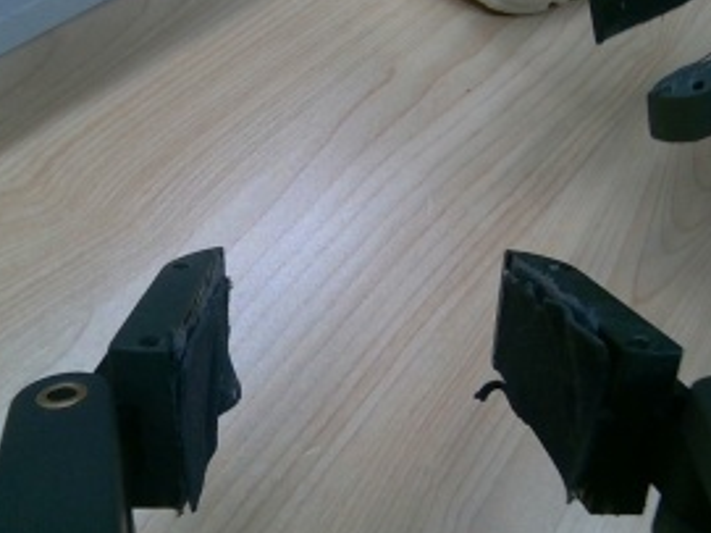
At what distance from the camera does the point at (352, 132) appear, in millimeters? 218
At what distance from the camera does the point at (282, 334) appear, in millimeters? 172
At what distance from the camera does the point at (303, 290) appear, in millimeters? 181
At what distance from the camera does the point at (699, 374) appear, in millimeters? 209
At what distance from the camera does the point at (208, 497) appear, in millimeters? 145
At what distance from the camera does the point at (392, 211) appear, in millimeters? 205
